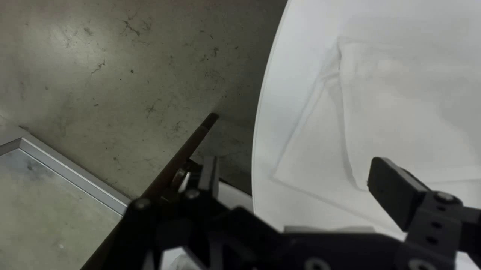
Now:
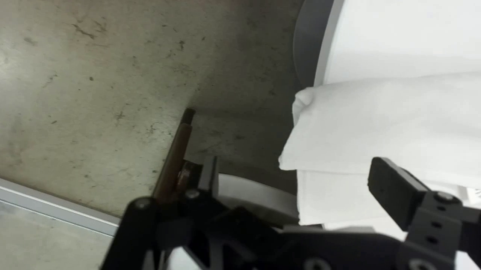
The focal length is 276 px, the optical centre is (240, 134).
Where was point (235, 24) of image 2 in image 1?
[269, 37]
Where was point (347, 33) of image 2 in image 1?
[284, 55]
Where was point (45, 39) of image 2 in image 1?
[100, 31]
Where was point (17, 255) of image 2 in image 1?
[49, 216]
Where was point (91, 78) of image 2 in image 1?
[131, 71]
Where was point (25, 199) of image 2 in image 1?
[63, 168]
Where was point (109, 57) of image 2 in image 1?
[149, 54]
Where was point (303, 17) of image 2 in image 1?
hidden
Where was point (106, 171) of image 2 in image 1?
[131, 158]
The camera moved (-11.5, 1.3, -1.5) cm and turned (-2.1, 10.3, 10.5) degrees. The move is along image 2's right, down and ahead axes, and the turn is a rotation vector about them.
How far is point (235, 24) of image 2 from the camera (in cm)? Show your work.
Match in image 1: (269, 37)
Lens distortion: small
With the camera's turn undone = (269, 37) rotated by (2.1, -10.3, -10.5) degrees = (200, 26)
Parallax in x = 200 - 235 = -35 px
Pixels from centre = 200 - 240 = -40 px
Depth = (focal length * move right - pixels from centre * move ahead) / parallax = (276 * (-11.5) - (-40) * (-1.5)) / (-35) = (-3174 - 60) / (-35) = -3234 / (-35) = 92.4 cm
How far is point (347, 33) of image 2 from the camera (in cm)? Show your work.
Match in image 1: (284, 55)
Lens distortion: small
With the camera's turn undone = (284, 55) rotated by (2.1, -10.3, -10.5) degrees = (218, 42)
Parallax in x = 218 - 347 = -129 px
Pixels from centre = 218 - 240 = -22 px
Depth = (focal length * move right - pixels from centre * move ahead) / parallax = (276 * (-11.5) - (-22) * (-1.5)) / (-129) = (-3174 - 33) / (-129) = -3207 / (-129) = 24.9 cm
